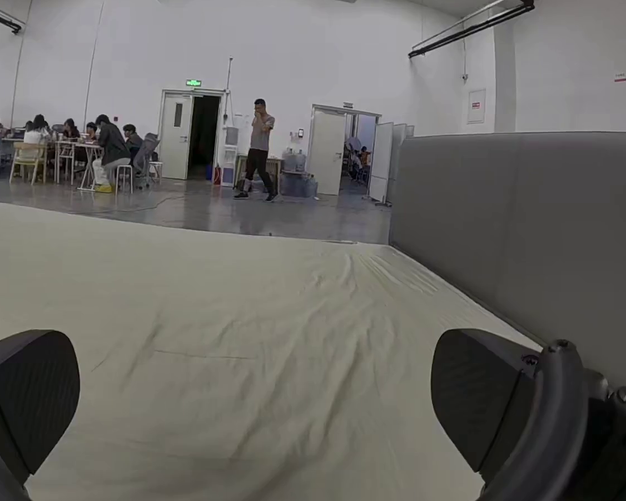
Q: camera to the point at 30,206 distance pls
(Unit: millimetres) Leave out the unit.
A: 2707
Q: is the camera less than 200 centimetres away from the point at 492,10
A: no
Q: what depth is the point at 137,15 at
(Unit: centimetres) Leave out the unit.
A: 512.8
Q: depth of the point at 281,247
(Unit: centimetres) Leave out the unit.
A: 124.8
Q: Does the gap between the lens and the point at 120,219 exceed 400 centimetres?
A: no
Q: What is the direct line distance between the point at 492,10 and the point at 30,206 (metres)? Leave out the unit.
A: 10.136
